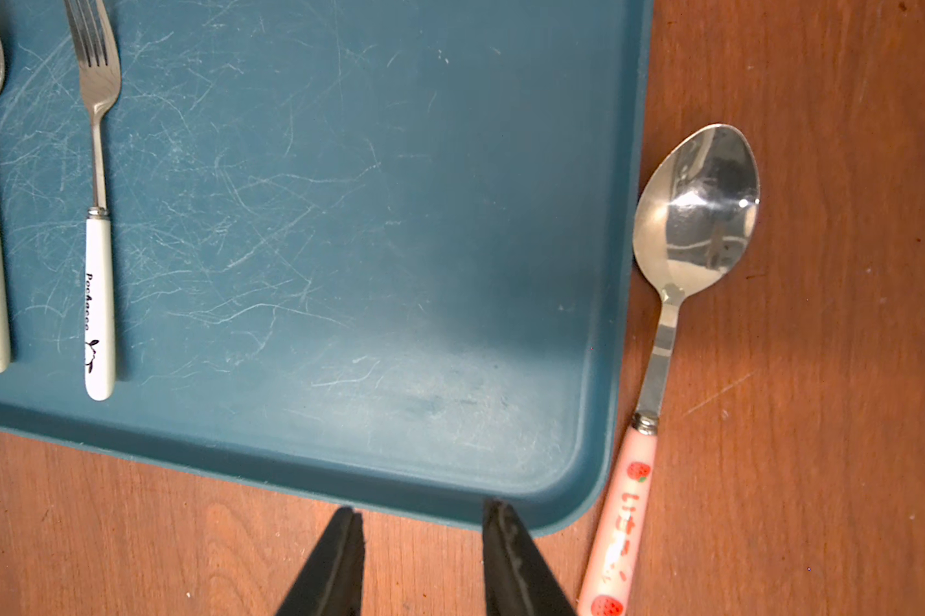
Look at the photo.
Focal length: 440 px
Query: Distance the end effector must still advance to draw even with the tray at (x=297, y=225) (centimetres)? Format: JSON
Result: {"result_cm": 11.1}
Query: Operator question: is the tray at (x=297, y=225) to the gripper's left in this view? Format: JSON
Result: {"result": true}
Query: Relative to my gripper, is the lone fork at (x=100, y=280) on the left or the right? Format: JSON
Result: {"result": "left"}
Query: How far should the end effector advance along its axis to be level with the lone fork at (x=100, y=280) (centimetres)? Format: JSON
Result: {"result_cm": 11.6}
